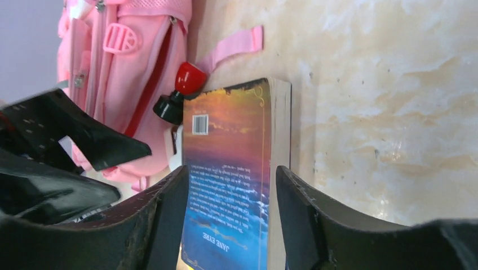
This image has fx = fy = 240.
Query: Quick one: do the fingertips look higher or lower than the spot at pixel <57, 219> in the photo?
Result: Higher.
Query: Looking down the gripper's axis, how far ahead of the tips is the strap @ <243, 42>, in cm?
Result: 17.4 cm.
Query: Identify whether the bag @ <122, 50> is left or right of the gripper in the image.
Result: Left.
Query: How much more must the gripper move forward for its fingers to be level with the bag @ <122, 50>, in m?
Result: 0.169 m.
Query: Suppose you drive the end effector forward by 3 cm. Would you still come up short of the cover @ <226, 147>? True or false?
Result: True.
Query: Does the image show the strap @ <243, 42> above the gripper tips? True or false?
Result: True.
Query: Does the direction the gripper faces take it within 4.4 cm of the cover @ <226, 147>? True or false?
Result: False.
